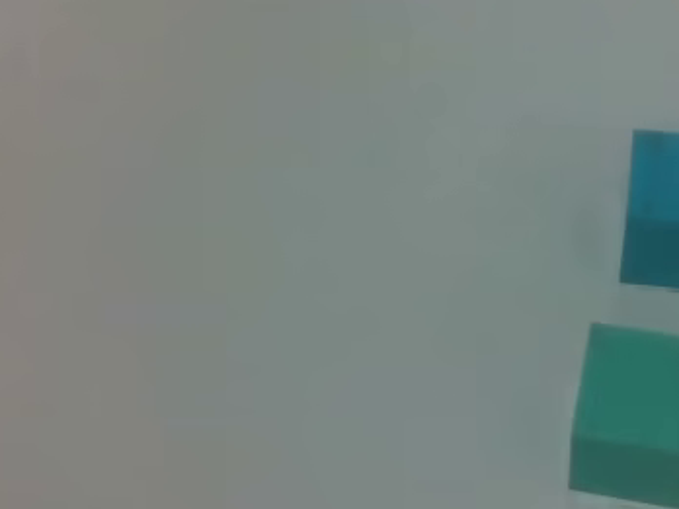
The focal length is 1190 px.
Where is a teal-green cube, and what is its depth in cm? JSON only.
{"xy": [646, 387], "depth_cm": 36.4}
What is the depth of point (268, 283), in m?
0.437
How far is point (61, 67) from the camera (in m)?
0.510
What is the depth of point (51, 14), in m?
0.532
